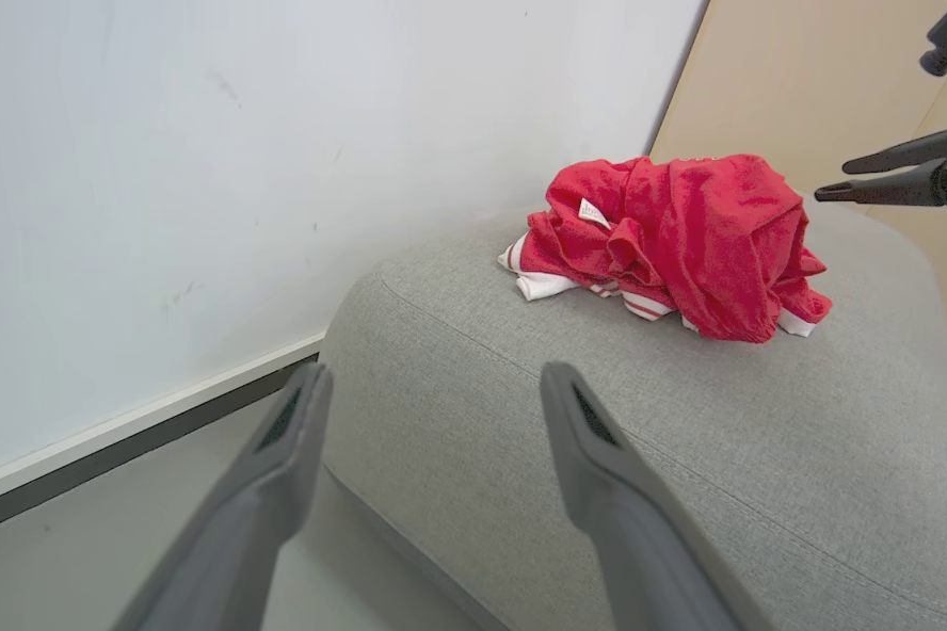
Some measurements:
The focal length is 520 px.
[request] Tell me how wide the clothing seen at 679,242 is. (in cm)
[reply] 13.2
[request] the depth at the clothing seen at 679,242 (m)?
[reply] 0.391
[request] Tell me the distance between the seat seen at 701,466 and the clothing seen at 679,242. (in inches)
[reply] 6.5
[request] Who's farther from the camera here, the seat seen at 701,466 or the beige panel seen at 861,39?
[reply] beige panel
